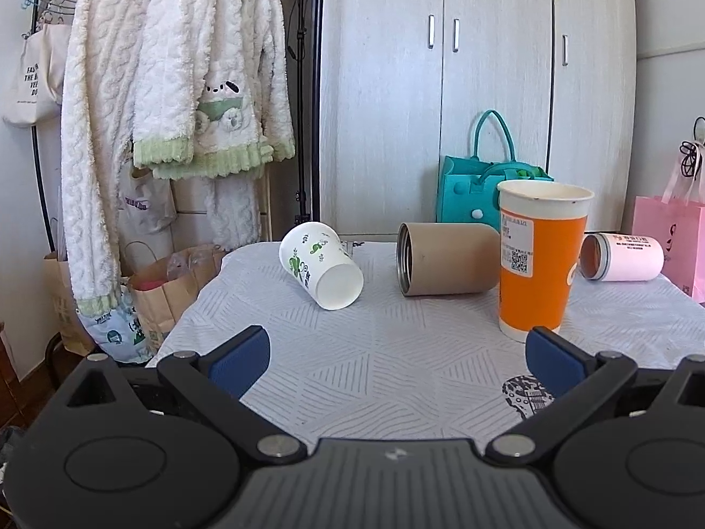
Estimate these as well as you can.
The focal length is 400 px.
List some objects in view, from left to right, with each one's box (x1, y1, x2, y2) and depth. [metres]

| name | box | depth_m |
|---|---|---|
| brown paper bag | [43, 253, 95, 357] | 1.005 |
| white tote bag | [120, 161, 177, 234] | 1.126 |
| brown paper bag | [128, 247, 225, 352] | 0.899 |
| white paper cup | [280, 222, 364, 310] | 0.385 |
| brown cylindrical container | [397, 223, 501, 296] | 0.388 |
| teal handbag | [436, 110, 553, 230] | 0.968 |
| orange paper cup | [498, 180, 594, 342] | 0.293 |
| pink cylindrical container | [579, 233, 664, 281] | 0.442 |

